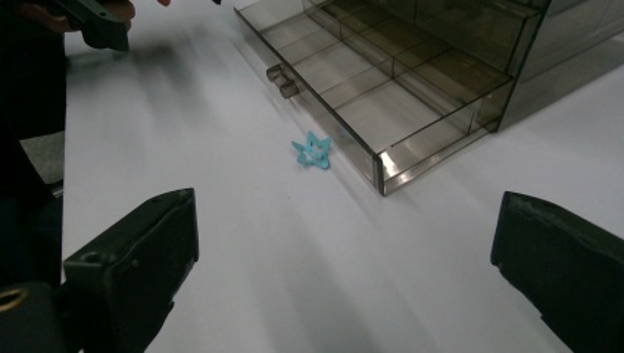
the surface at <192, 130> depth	24.0 cm
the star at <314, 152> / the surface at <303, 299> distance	9.1 cm
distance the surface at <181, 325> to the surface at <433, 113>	18.7 cm
